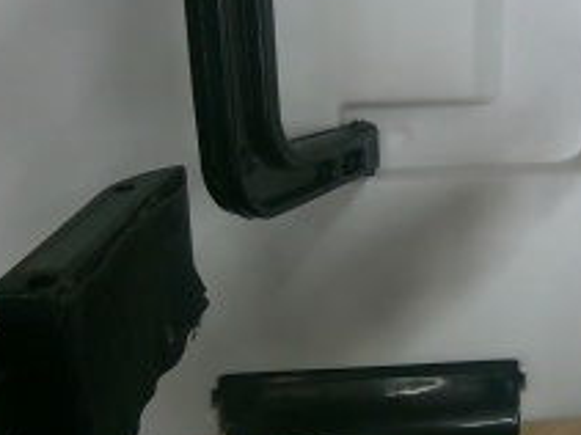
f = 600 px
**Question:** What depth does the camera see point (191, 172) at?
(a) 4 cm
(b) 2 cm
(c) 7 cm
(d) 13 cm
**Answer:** (d)

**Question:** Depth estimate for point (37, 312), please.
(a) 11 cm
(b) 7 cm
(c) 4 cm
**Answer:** (b)

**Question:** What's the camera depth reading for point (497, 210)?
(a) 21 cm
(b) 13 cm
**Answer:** (b)

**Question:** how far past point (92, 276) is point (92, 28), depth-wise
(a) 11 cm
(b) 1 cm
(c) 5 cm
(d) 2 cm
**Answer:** (c)

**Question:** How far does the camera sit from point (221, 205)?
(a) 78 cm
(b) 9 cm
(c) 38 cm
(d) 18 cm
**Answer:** (b)

